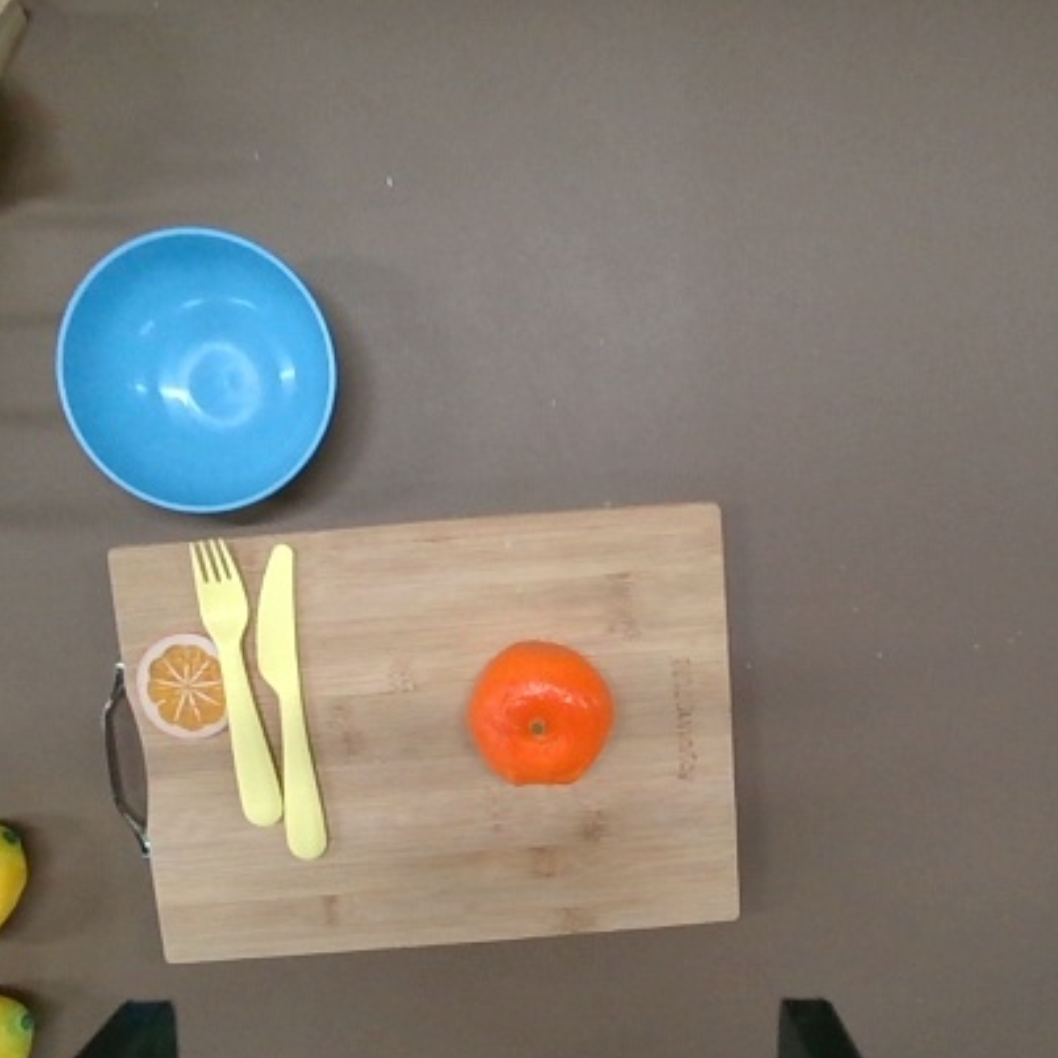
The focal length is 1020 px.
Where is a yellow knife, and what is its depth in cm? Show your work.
Location: (277, 606)
Edges: (269, 557), (305, 860)
Size in the image = sqrt((305 - 269)^2 + (860 - 557)^2) = 305 px
True size ≈ 16.8 cm
Distance = focal length * true size / size in the image = 1020 * 16.8 / 305 = 56.2 cm
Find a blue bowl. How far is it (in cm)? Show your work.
Location: (196, 348)
Edges: (196, 230), (196, 511)
Size in the image = 511 - 230 = 281 px
True size ≈ 13.4 cm
Distance = focal length * true size / size in the image = 1020 * 13.4 / 281 = 48.6 cm
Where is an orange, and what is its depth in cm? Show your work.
Location: (540, 711)
Edges: (488, 663), (589, 764)
Size in the image = sqrt((589 - 488)^2 + (764 - 663)^2) = 143 px
True size ≈ 7.1 cm
Distance = focal length * true size / size in the image = 1020 * 7.1 / 143 = 50.6 cm
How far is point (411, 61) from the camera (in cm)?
52.1
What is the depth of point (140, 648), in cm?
54.7
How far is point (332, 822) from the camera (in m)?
0.56
